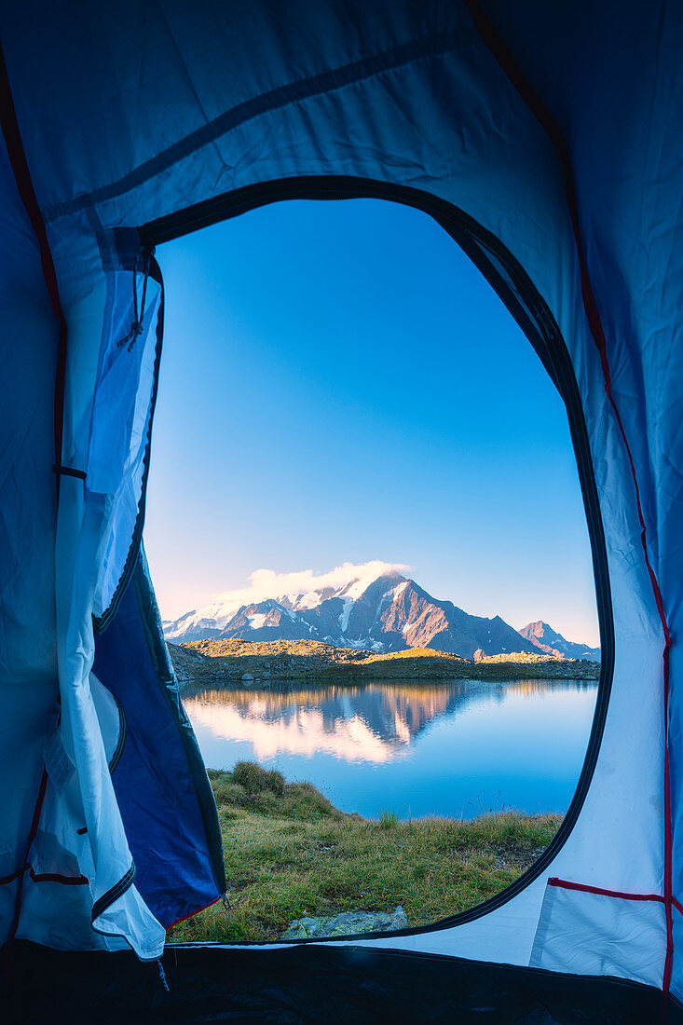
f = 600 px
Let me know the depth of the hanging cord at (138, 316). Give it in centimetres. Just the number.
89.2

